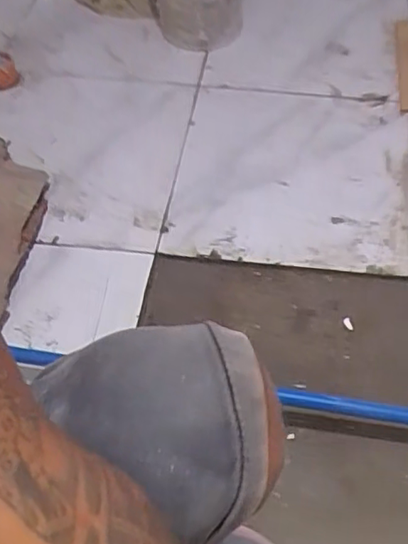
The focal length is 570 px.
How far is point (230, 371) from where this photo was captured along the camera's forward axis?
0.842ft

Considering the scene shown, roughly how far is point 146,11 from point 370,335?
86.1cm

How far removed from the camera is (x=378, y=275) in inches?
32.79

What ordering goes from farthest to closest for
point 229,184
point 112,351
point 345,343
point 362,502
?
1. point 229,184
2. point 345,343
3. point 362,502
4. point 112,351

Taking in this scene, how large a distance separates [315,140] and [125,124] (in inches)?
13.61

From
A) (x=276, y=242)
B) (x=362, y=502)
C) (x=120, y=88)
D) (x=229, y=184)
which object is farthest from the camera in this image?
(x=120, y=88)

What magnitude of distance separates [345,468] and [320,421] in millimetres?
69

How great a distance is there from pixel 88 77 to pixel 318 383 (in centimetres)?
75.0

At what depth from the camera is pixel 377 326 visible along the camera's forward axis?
784 mm

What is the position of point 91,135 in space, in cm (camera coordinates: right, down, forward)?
(-20.8, -25.2, 111.4)

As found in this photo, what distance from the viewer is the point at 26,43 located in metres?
1.226

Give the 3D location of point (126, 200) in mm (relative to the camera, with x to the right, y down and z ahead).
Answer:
(-123, -112, 942)

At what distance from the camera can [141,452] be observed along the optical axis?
9.03 inches

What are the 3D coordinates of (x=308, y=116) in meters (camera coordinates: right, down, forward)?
(0.194, -0.281, 1.058)

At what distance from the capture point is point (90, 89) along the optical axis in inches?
45.09

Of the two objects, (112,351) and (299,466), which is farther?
(299,466)

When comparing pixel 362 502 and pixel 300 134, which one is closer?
pixel 362 502

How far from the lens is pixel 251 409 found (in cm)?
24.8

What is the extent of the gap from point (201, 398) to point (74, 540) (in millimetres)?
84

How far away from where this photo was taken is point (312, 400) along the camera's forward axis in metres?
0.674

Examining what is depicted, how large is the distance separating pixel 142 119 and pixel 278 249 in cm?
37.8

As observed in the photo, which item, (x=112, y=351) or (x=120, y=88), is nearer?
(x=112, y=351)

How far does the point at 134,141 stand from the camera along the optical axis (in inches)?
41.57
